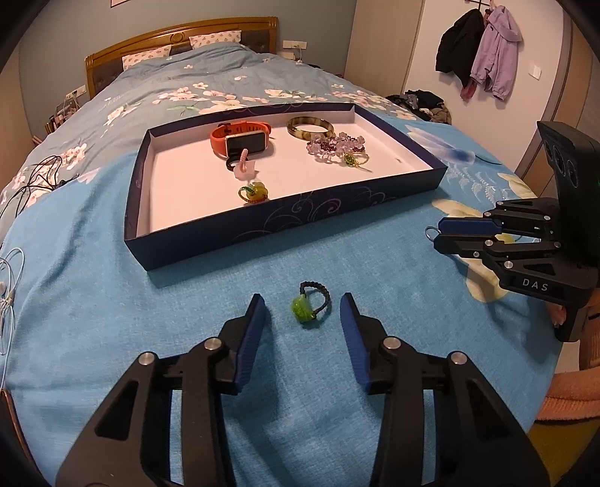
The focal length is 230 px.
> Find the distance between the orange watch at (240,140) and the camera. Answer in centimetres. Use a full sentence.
Seen from the camera, the orange watch at (240,140) lies at a depth of 21.0 centimetres.
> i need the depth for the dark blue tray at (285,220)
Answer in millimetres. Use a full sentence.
The range from the camera to the dark blue tray at (285,220) is 159 millimetres.
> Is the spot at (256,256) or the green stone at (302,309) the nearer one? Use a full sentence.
When the spot at (256,256) and the green stone at (302,309) are compared by distance to the camera, the closer is the green stone at (302,309).
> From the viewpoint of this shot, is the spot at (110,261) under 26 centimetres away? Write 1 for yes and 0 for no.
1
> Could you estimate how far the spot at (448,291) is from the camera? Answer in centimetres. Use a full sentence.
The spot at (448,291) is at a depth of 14.7 centimetres.
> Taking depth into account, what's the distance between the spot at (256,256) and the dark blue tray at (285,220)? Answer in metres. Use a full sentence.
The vector from the spot at (256,256) to the dark blue tray at (285,220) has a length of 0.032 metres.
